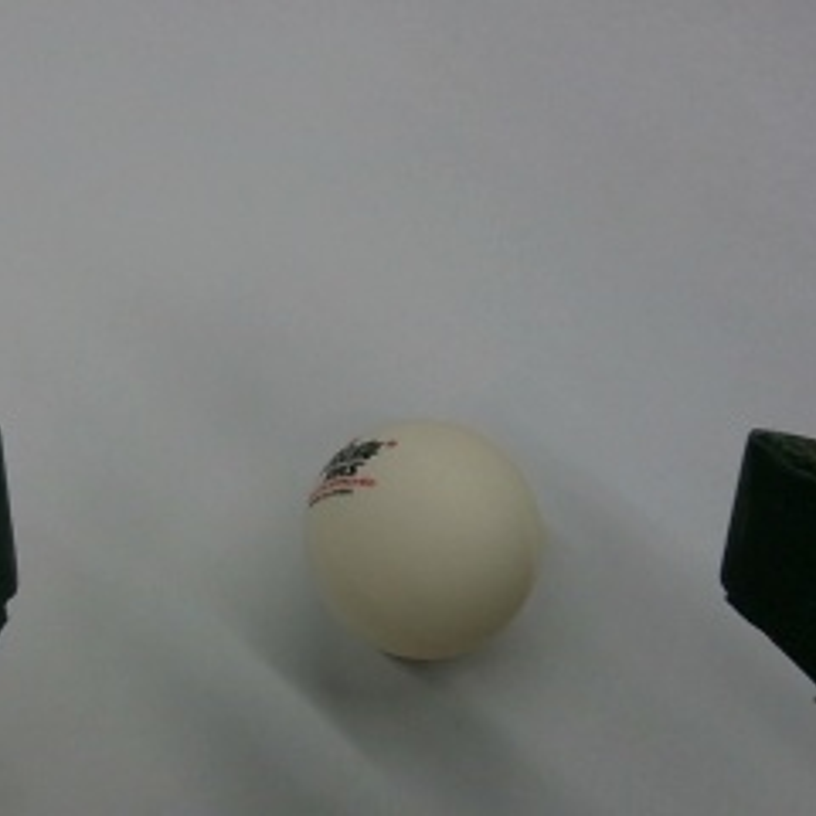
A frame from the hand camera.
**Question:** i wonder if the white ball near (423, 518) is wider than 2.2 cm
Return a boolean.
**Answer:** True

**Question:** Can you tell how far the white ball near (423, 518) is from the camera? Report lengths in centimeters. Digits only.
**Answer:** 11.2

